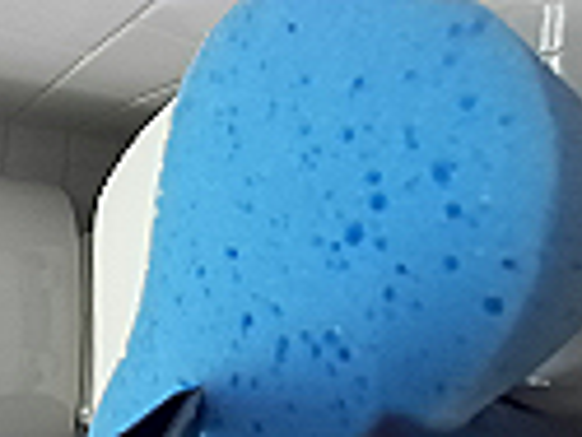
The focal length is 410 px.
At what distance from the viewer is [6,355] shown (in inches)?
14.42

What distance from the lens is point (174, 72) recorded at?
0.353m

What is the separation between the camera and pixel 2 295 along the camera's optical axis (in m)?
0.364

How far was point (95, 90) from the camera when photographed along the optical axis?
405 millimetres

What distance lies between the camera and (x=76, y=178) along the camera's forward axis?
0.585 metres

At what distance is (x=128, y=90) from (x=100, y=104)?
67 millimetres

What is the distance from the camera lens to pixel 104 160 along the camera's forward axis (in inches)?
23.99

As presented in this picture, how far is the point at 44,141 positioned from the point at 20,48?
0.282m

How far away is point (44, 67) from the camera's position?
1.134ft

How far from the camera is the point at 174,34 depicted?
28.5 cm

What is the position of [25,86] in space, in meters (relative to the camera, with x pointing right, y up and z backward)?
(-0.268, 0.134, -0.392)

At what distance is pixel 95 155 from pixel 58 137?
0.056 meters

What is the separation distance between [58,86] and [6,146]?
208mm

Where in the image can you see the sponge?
(374, 220)

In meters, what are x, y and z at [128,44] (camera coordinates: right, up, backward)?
(-0.123, 0.132, -0.299)
